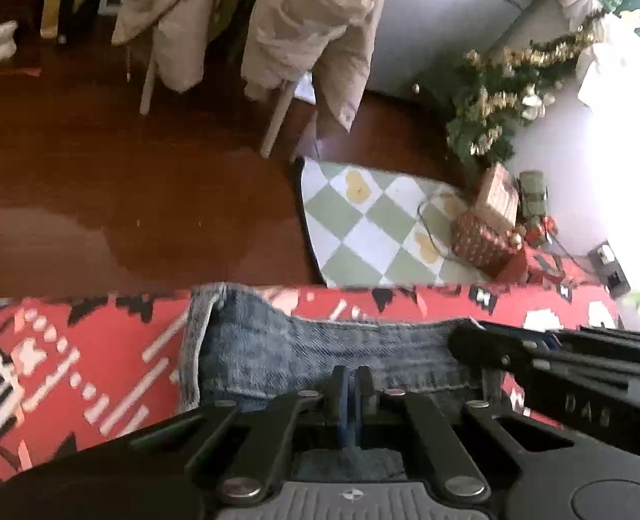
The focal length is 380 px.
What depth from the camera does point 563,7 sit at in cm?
83.7

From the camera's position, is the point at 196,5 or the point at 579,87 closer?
the point at 196,5

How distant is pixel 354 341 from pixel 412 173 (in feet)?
3.610

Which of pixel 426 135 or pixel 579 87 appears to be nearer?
pixel 579 87

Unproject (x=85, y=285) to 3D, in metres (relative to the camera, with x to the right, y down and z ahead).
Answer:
(-0.460, 0.041, 0.641)

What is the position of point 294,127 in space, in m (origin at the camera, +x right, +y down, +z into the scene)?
(-0.082, -0.394, 1.086)

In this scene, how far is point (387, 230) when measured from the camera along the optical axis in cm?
100.0

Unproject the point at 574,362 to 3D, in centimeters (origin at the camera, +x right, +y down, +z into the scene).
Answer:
(10.9, 4.3, 13.2)

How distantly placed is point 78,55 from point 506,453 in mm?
1388

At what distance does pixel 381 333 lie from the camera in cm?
18.5

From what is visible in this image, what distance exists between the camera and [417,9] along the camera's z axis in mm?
1032

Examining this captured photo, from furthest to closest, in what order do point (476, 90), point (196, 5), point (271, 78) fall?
1. point (476, 90)
2. point (271, 78)
3. point (196, 5)

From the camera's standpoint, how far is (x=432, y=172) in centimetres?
124.7

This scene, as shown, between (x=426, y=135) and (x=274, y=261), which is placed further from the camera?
(x=426, y=135)

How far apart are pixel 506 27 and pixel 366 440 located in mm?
1517

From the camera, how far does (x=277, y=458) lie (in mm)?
65

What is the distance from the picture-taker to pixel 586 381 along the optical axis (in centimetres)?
11.8

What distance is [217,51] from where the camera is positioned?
1106mm

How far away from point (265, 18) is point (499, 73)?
82.2 centimetres

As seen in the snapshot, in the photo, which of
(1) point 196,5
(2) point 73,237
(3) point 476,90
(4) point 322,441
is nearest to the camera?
(4) point 322,441

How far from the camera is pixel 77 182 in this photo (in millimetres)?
732

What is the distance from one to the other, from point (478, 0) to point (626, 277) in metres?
1.020

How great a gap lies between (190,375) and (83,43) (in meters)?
1.370
